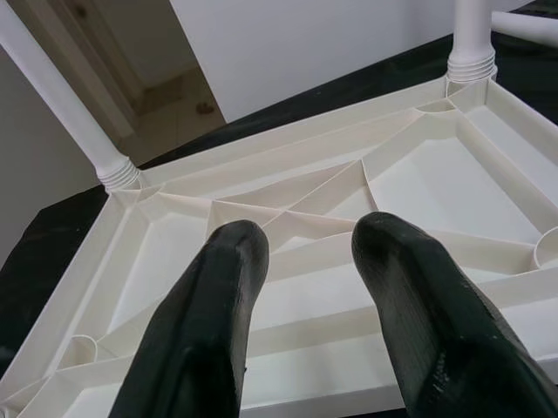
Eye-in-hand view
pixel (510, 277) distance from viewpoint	17.9 cm.
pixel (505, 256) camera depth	19.6 cm.
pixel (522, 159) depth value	25.6 cm.
